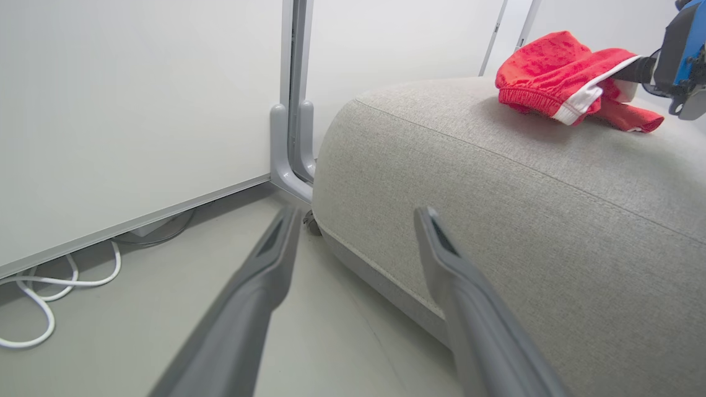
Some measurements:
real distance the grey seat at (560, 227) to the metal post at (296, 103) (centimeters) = 57.7
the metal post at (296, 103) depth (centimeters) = 68.1
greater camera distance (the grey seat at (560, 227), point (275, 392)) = point (275, 392)
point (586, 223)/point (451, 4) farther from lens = point (451, 4)
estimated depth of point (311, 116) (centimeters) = 71.9
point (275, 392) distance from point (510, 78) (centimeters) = 48.2
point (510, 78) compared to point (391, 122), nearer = point (510, 78)
